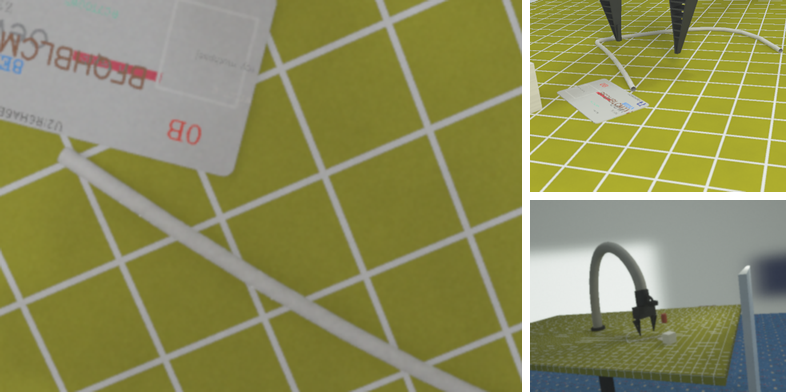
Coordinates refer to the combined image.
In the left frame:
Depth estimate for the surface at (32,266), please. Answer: In this image, the depth of the surface at (32,266) is roughly 15.3 cm.
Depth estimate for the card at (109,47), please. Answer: In this image, the depth of the card at (109,47) is roughly 15.1 cm.
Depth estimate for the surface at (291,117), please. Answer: In this image, the depth of the surface at (291,117) is roughly 15.7 cm.
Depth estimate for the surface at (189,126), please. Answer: In this image, the depth of the surface at (189,126) is roughly 15.4 cm.
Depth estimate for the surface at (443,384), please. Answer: In this image, the depth of the surface at (443,384) is roughly 15.9 cm.
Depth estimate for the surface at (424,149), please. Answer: In this image, the depth of the surface at (424,149) is roughly 16.1 cm.
